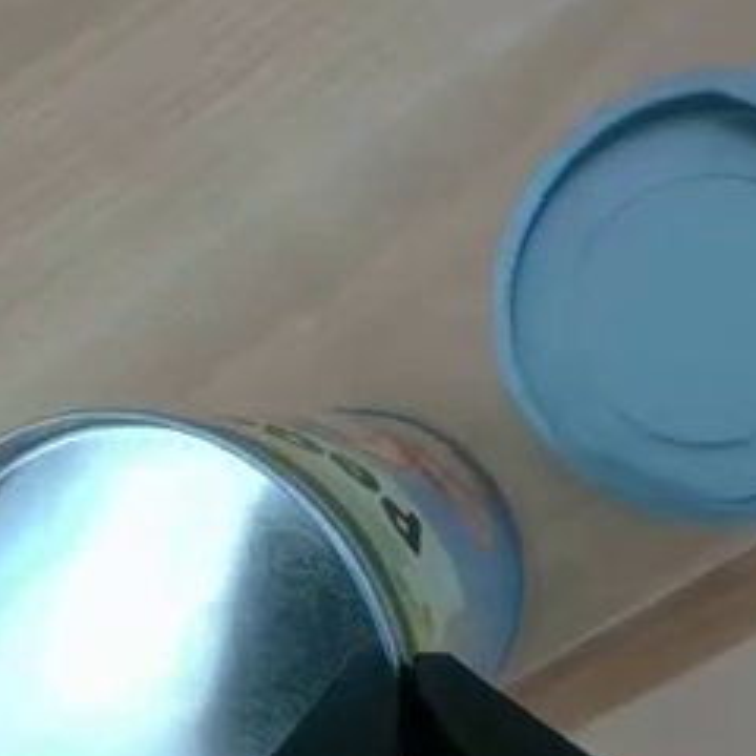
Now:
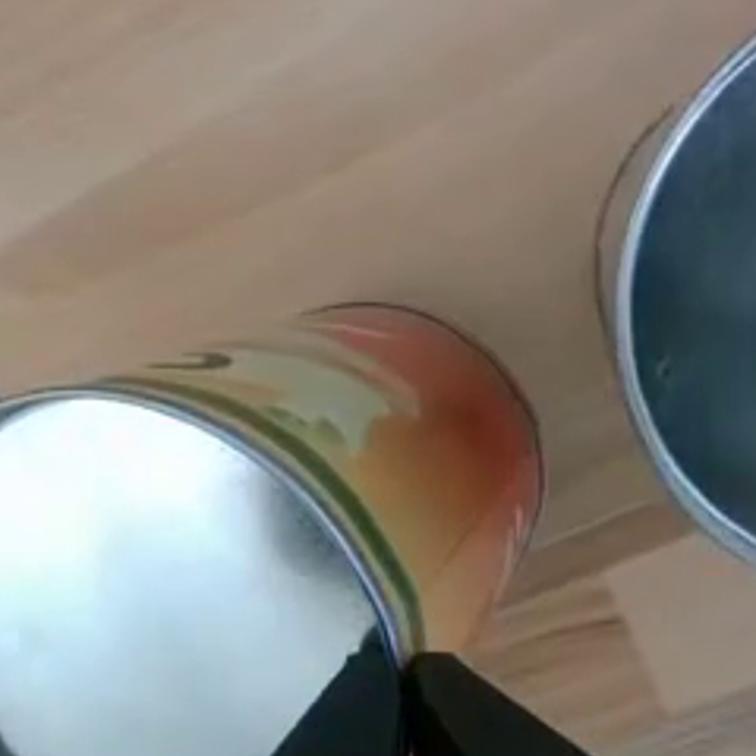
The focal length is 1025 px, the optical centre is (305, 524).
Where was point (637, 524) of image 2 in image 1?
out of view
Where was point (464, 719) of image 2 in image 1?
on the gripper
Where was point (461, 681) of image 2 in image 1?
on the gripper
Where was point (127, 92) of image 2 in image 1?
out of view
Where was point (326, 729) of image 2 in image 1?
on the gripper
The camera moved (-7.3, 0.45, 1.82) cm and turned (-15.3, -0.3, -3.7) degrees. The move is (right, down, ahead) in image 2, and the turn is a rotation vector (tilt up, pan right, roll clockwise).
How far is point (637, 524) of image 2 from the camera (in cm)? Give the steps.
Match in image 1: out of view, so can't triangulate
Depth ~ 25.9 cm
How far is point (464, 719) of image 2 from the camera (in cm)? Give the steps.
Match in image 1: it moves with the camera, so can't triangulate
Depth ~ 8.8 cm
